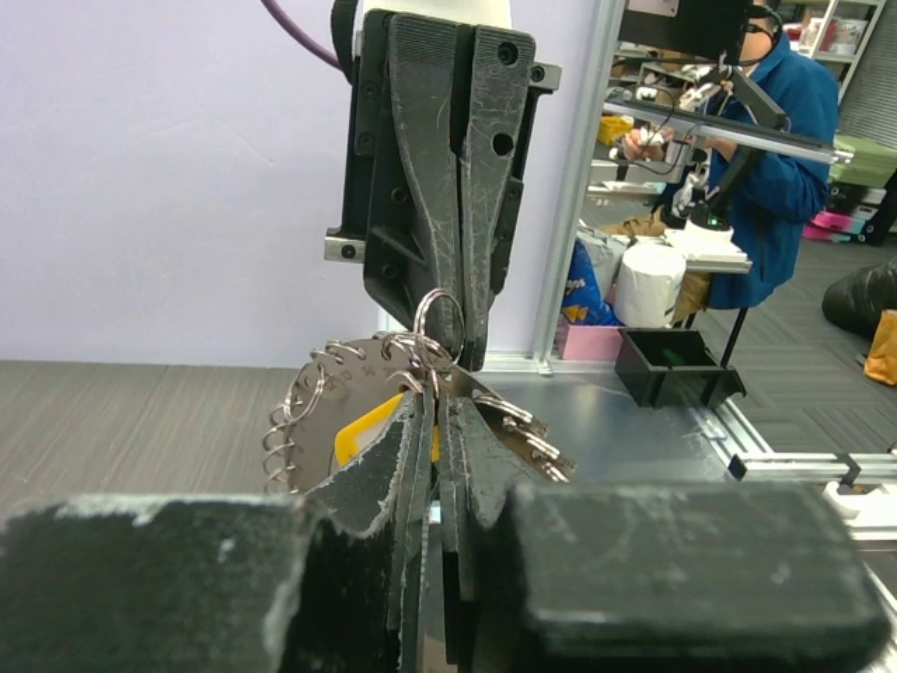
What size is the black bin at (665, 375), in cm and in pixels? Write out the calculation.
Real span ≈ 17.0 cm
Edges: (615, 368), (732, 368)
Apparent span = 732 − 615 = 117 px
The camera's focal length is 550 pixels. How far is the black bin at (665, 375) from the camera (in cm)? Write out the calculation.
Depth = focal length × real span / apparent span = 550 × 17.0 / 117 = 79.9 cm
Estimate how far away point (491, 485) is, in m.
0.083
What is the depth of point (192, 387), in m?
0.802
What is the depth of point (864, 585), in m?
0.032
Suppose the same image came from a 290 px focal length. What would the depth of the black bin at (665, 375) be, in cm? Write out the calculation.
Depth = focal length × real span / apparent span = 290 × 17.0 / 117 = 42.1 cm
